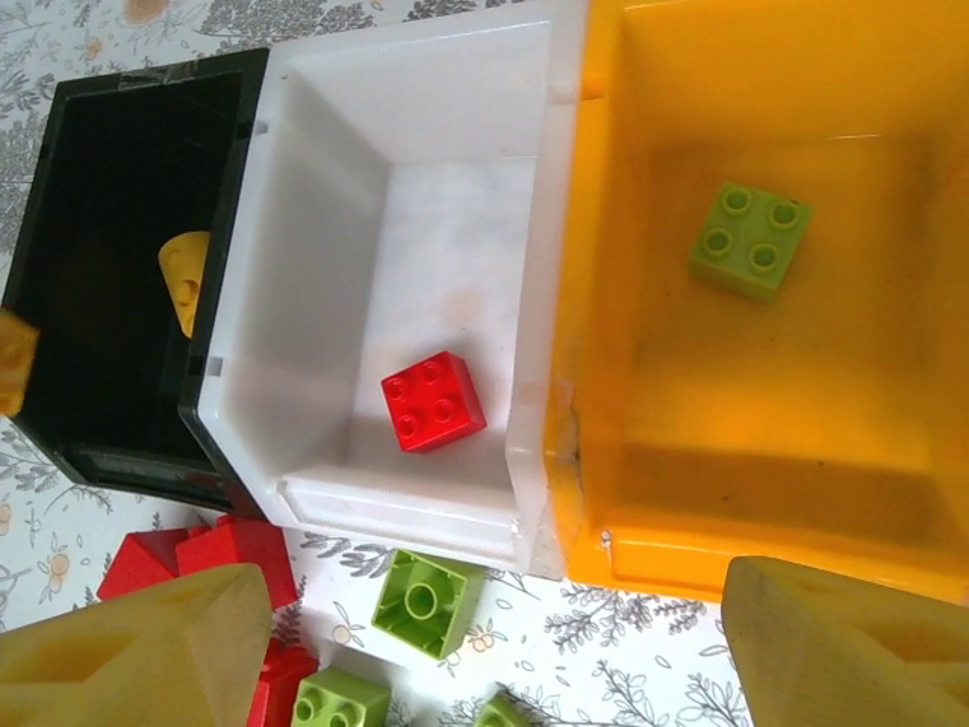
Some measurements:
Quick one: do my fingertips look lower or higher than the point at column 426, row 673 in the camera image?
In the camera image, the fingertips appear higher than the point at column 426, row 673.
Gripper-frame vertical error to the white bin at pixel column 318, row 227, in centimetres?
It's 2.0 centimeters up.
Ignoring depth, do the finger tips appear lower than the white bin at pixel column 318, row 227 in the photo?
Yes.
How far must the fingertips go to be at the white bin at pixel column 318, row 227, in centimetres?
The gap is 18.5 centimeters.
